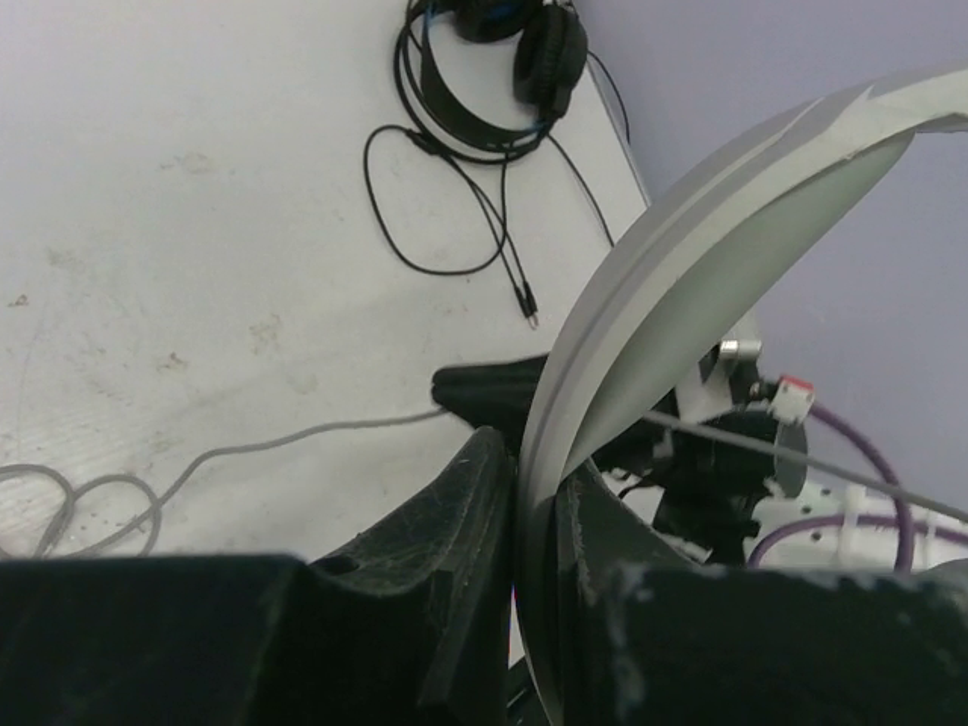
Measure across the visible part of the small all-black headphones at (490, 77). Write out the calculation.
Real span ≈ 17.0 cm
Edges: (421, 77), (580, 77)
Span in the image = 580 − 421 = 159 px
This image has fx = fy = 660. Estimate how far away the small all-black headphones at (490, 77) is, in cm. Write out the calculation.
Distance from the camera = focal length × real span / span in the image = 660 × 17.0 / 159 = 70.6 cm
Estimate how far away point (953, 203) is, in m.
0.662
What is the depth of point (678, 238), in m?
0.102
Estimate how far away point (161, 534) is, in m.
0.440
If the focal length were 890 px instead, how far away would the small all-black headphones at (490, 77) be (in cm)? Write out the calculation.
Distance from the camera = focal length × real span / span in the image = 890 × 17.0 / 159 = 95.2 cm
